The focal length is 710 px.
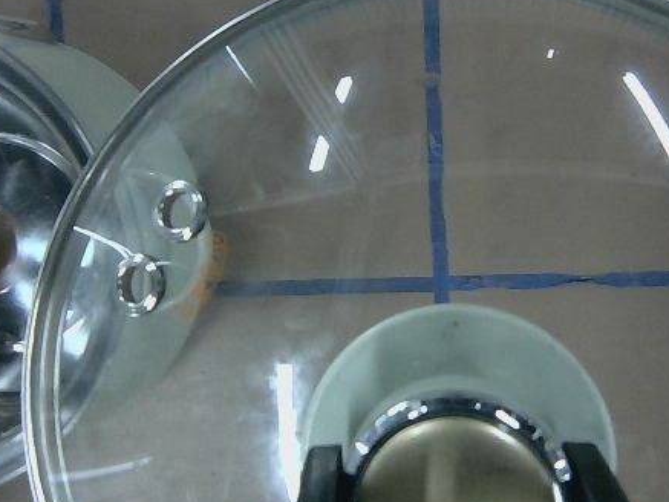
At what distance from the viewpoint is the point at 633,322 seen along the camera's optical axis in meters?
0.437

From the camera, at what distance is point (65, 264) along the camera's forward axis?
207mm

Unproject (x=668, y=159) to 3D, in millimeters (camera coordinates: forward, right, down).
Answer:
(412, 201, -55)

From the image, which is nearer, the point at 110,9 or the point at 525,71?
the point at 525,71

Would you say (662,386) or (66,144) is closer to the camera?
(66,144)

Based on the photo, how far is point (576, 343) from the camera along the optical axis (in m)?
0.444

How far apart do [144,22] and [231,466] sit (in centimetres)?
28.0

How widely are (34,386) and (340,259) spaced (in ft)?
0.862

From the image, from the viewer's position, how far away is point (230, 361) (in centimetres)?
42.4

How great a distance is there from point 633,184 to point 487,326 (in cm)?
31.4

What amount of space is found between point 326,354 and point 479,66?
0.191m

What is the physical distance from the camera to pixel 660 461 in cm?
44.4

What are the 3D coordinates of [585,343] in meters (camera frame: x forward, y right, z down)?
(0.443, 0.160, 0.059)

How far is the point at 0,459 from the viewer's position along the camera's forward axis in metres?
0.377

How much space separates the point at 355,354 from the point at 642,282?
33.0 centimetres

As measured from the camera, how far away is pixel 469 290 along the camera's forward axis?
45.1 centimetres

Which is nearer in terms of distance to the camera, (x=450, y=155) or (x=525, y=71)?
(x=525, y=71)

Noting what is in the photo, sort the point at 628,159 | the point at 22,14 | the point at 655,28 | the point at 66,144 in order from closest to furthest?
the point at 655,28, the point at 66,144, the point at 628,159, the point at 22,14

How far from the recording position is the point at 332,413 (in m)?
0.160

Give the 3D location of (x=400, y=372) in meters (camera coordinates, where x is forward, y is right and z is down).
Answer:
(0.159, 0.015, 0.027)

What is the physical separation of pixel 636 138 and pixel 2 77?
33.0 cm

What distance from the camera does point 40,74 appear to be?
34.5cm

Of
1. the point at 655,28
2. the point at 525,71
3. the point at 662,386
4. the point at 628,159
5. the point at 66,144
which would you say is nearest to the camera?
the point at 655,28
